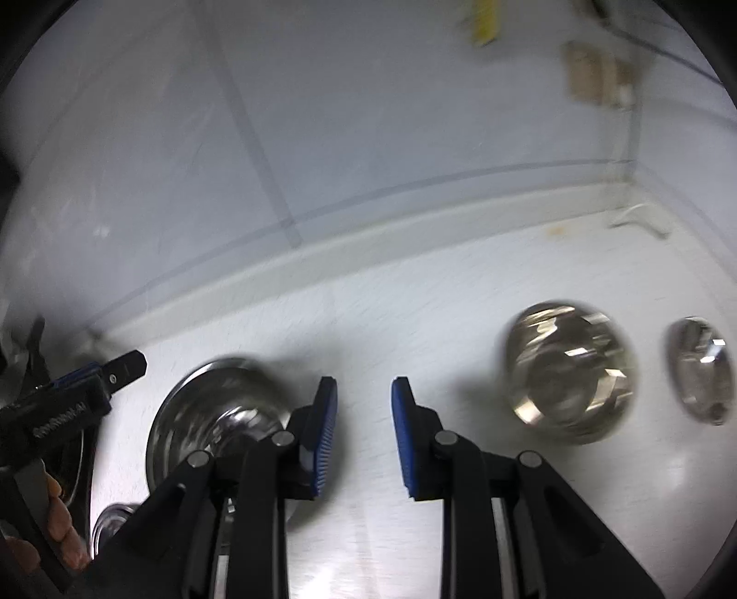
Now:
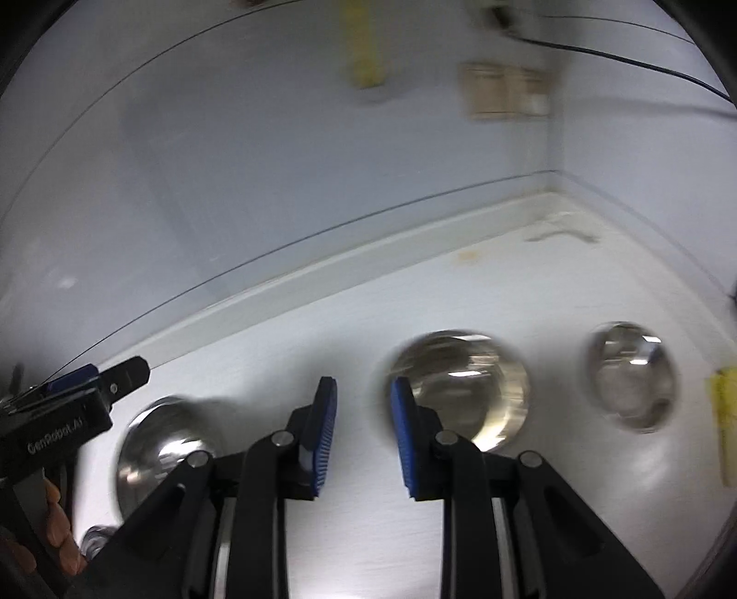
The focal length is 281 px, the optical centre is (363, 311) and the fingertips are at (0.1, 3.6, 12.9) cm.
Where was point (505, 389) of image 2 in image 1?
[610, 371]
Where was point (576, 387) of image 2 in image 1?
[659, 375]
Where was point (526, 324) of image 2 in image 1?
[618, 307]
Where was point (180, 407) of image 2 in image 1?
[239, 369]
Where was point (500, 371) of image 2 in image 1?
[608, 352]
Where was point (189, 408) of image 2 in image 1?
[255, 368]
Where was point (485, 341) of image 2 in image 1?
[601, 320]
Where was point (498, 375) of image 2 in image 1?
[604, 355]
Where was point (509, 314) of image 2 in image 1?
[603, 295]
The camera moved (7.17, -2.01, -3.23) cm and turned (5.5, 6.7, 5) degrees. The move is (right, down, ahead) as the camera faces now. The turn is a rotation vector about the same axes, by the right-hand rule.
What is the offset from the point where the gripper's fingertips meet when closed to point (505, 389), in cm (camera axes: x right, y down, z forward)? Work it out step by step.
Match in image 1: (610, 371)
Lens distortion: too large to triangulate
Depth by eye ≈ 24.0 cm
Right of the camera ≈ 13.7 cm
Down from the camera ≈ 7.5 cm
From the fingertips = (right, down, depth) - fingertips = (13.7, 7.5, 24.0) - (0.1, 3.6, 12.9) = (13.6, 3.9, 11.1) cm
Between the fingers? no
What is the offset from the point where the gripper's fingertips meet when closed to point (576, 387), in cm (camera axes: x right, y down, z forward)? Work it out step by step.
Match in image 1: (659, 375)
Lens distortion: too large to triangulate
Depth by eye ≈ 21.9 cm
Right of the camera ≈ 21.9 cm
Down from the camera ≈ 7.8 cm
From the fingertips = (right, down, depth) - fingertips = (21.9, 7.8, 21.9) - (0.1, 3.6, 12.9) = (21.8, 4.2, 9.0) cm
Between the fingers? no
